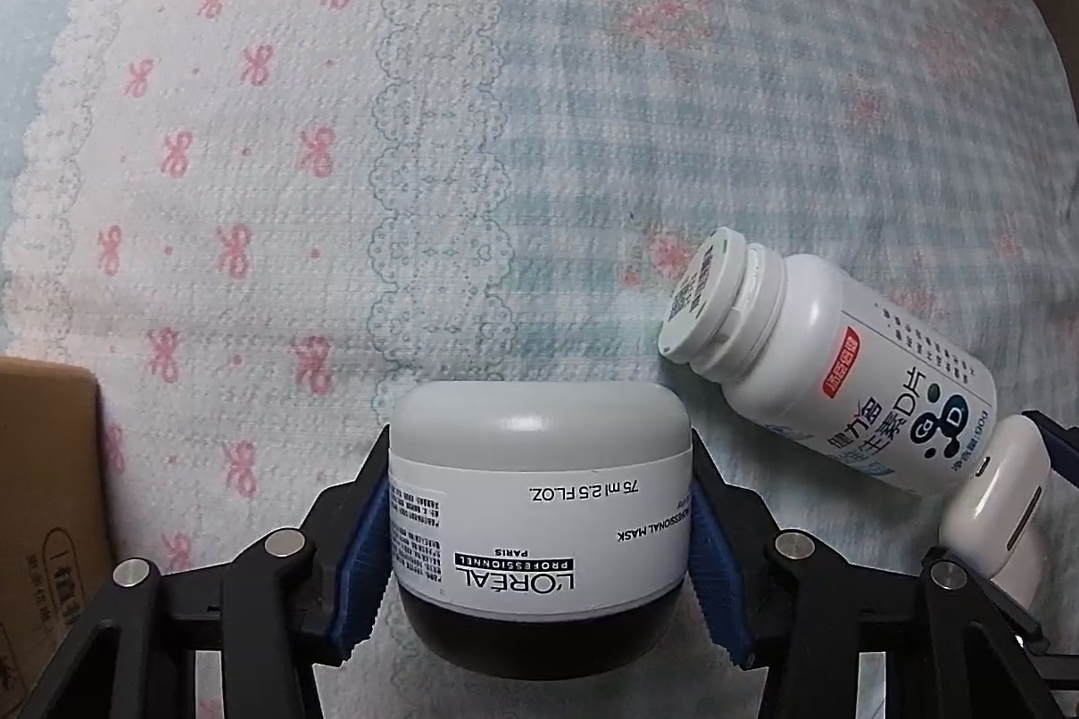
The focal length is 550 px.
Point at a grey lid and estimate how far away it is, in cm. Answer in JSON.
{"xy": [444, 424], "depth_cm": 8.5}
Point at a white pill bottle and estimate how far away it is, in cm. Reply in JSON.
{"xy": [807, 351], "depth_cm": 11.7}
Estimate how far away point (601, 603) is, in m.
0.077
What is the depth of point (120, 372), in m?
0.118
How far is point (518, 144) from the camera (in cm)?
15.1
